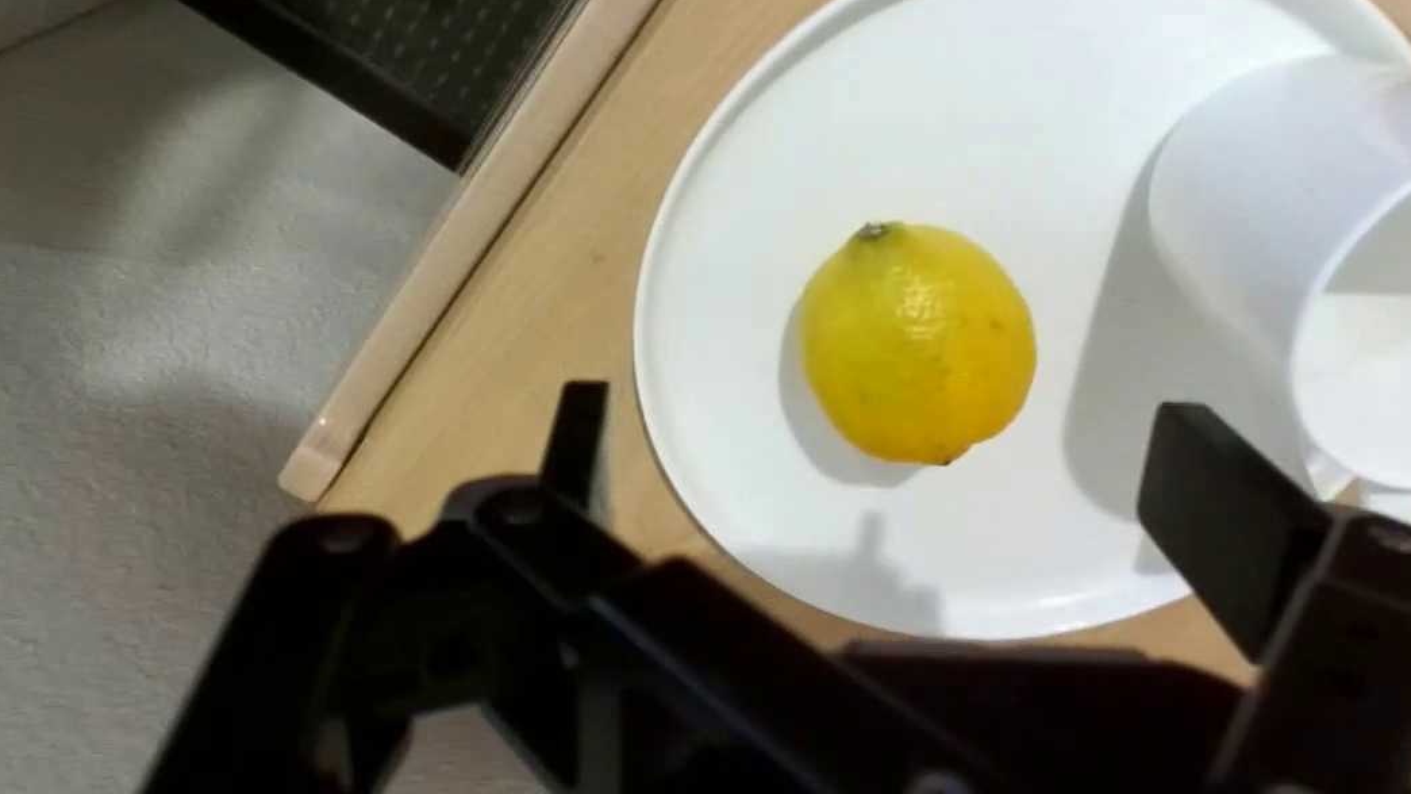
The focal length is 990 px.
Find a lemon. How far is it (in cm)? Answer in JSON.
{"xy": [922, 348], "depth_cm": 27.0}
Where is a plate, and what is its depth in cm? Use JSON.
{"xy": [1007, 65], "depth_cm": 29.6}
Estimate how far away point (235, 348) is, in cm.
62.2
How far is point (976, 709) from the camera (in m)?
0.088
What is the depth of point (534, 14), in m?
1.024
